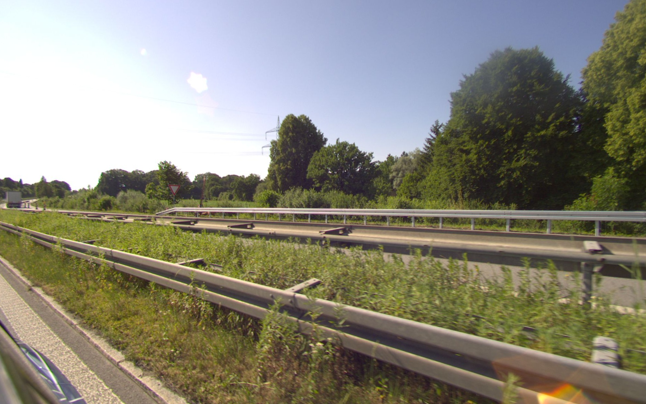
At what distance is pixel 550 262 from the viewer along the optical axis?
2.79 metres

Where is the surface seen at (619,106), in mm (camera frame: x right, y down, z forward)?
(25214, -7930, 29415)

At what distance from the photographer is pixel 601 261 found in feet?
8.18

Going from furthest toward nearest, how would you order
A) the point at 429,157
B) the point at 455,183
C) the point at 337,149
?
the point at 337,149 > the point at 429,157 > the point at 455,183

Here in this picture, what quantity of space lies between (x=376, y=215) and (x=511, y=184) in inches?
982

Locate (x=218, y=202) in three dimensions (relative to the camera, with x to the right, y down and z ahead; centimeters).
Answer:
(-974, 2, 3176)

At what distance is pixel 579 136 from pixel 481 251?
3835 cm

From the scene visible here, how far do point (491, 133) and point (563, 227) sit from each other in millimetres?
26732

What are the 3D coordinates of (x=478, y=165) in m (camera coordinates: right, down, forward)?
(16.94, -3.92, 37.61)

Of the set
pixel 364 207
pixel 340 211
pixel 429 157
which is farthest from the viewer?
pixel 429 157

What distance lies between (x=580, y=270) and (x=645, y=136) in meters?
34.3

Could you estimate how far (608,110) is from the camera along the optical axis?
32.6m

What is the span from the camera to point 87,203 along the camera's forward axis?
6330 centimetres

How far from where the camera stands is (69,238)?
25.0 feet

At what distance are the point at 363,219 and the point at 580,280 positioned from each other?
49.1ft

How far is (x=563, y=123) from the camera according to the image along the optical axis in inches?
1346

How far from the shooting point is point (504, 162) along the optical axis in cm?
3636

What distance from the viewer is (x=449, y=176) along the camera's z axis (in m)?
41.2

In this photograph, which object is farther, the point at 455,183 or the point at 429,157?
the point at 429,157

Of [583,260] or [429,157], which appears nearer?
[583,260]

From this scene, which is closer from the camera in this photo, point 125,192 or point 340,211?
point 340,211

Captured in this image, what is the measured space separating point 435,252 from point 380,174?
2979 inches

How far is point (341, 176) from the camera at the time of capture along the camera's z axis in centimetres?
7907
